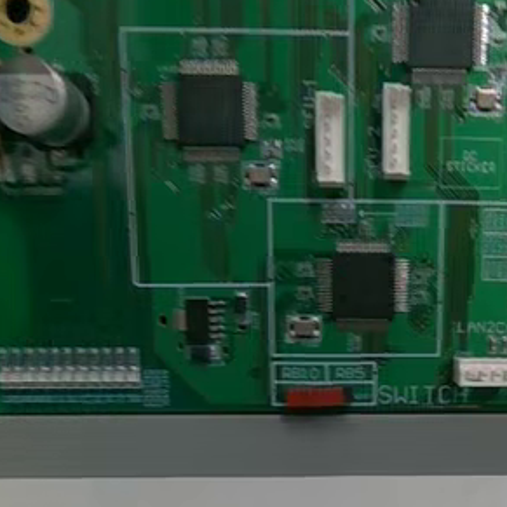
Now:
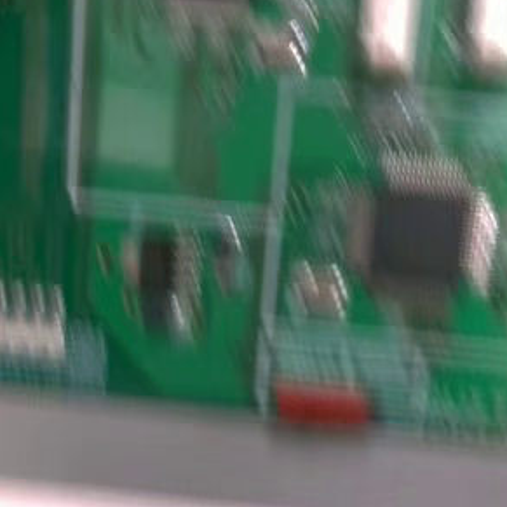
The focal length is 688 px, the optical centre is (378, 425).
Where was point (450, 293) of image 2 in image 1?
[387, 321]
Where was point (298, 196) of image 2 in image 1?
[285, 272]
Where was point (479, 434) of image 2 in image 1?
[414, 406]
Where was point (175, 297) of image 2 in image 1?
[212, 344]
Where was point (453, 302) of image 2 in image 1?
[390, 326]
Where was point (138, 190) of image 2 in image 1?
[180, 277]
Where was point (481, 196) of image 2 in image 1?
[400, 260]
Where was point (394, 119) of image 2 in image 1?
[341, 218]
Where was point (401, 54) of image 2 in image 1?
[341, 177]
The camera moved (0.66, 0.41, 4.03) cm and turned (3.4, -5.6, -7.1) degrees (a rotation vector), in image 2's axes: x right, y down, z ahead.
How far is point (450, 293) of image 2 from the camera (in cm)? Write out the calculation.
In image 1: (387, 321)
Lens distortion: small
Corrected for the turn = (387, 321) rotated by (-3.4, 5.6, 7.1) degrees = (464, 368)
Disparity in y = 368 − 293 = 75 px
Pixels from centre = 368 − 425 = -57 px
Depth = (focal length × move down − pixels from centre × move ahead) ÷ disparity = (688 × 0.41 − (-57) × 4.03) ÷ 75 = (282.08 − (-229.71)) ÷ 75 = 511.79 ÷ 75 = 6.8 cm
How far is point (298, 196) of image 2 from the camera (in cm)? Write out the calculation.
In image 1: (285, 272)
Lens distortion: small
Corrected for the turn = (285, 272) rotated by (-3.4, 5.6, 7.1) degrees = (370, 309)
Disparity in y = 309 − 196 = 113 px
Pixels from centre = 309 − 425 = -116 px
Depth = (focal length × move down − pixels from centre × move ahead) ÷ disparity = (688 × 0.41 − (-116) × 4.03) ÷ 113 = (282.08 − (-467.48)) ÷ 113 = 749.56 ÷ 113 = 6.6 cm
